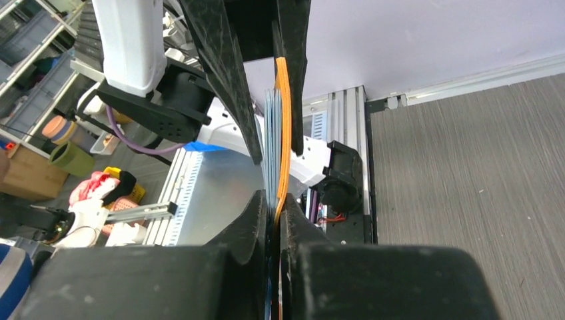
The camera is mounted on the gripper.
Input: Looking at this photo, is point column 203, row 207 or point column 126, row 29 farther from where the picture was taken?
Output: Point column 203, row 207
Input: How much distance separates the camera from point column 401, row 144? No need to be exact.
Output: 58 centimetres
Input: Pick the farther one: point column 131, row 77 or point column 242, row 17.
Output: Point column 131, row 77
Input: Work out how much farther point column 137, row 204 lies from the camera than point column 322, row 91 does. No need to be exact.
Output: 142 centimetres
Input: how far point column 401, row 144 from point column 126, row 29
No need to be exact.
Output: 50 centimetres
